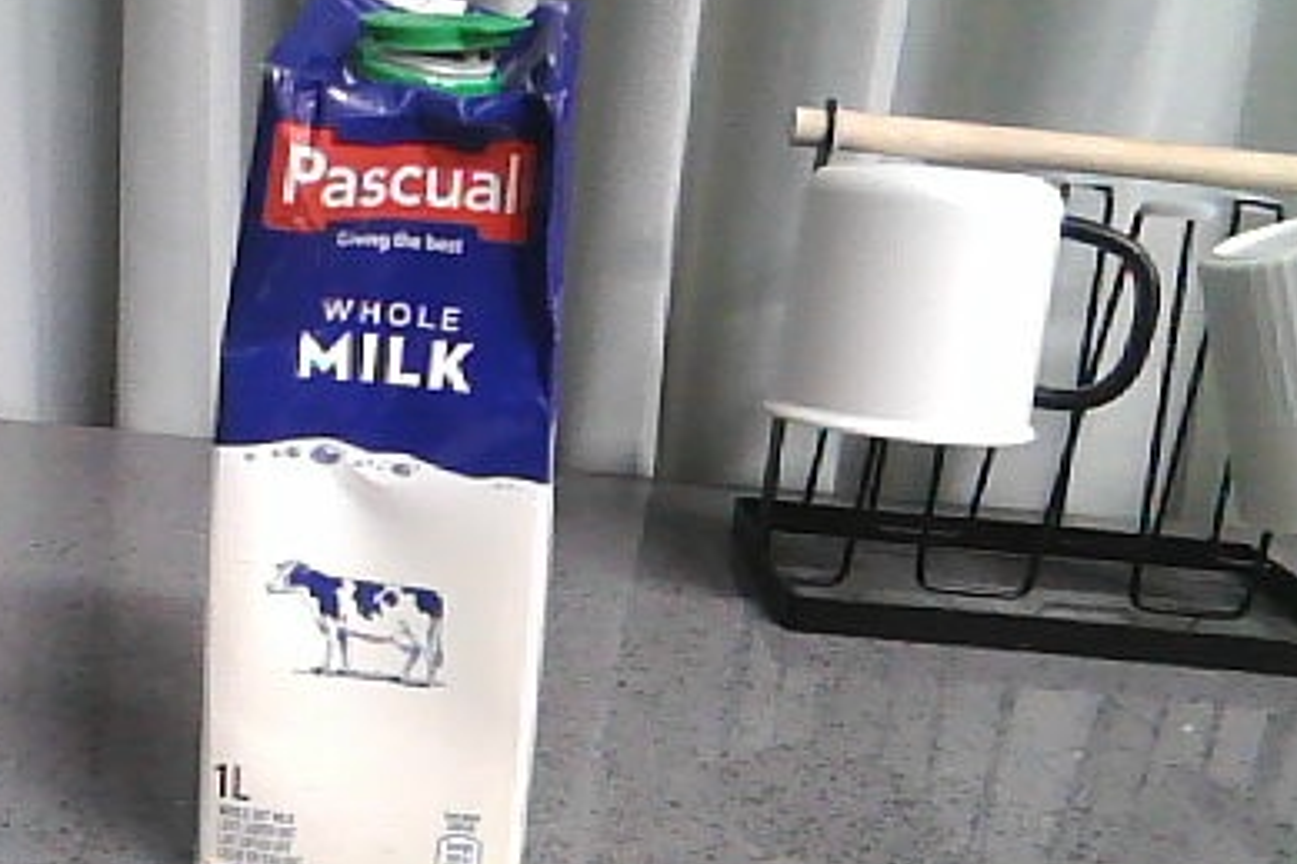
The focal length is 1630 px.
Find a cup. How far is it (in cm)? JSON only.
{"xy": [921, 268], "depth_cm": 53.7}
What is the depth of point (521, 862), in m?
0.412
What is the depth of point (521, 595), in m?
0.350
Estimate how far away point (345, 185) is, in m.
0.323
